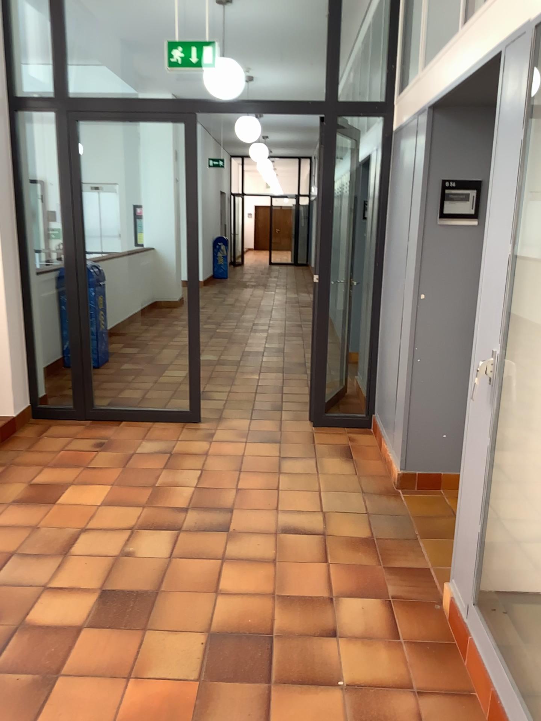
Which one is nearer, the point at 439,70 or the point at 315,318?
the point at 439,70

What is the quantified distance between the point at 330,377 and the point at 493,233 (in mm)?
2866

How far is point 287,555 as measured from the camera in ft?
9.41

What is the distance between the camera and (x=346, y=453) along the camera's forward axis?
4.13 meters

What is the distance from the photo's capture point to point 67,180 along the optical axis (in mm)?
4332

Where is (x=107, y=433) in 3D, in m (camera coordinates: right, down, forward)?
(-1.19, 0.59, 4.38)

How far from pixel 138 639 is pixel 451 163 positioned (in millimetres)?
2743

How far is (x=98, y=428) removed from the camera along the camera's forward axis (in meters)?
4.48

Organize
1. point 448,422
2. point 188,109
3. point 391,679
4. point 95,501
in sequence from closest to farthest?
point 391,679 < point 95,501 < point 448,422 < point 188,109

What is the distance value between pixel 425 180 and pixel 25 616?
293cm

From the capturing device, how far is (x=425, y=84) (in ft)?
9.49

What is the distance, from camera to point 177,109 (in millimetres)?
4160

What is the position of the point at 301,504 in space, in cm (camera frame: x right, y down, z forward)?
(18, 86, 339)

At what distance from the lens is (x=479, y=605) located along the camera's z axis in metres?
2.36

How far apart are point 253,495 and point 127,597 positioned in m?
1.10

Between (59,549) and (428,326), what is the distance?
2290 mm

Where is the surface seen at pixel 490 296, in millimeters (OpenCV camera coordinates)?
(753, -194, 2041)

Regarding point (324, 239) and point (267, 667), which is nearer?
point (267, 667)

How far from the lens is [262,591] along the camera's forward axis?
2576 mm

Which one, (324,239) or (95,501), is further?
(324,239)

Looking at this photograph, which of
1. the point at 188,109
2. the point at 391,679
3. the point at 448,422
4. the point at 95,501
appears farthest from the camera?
the point at 188,109

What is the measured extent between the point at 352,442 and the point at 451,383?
3.46 ft

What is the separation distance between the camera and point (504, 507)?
2330 millimetres
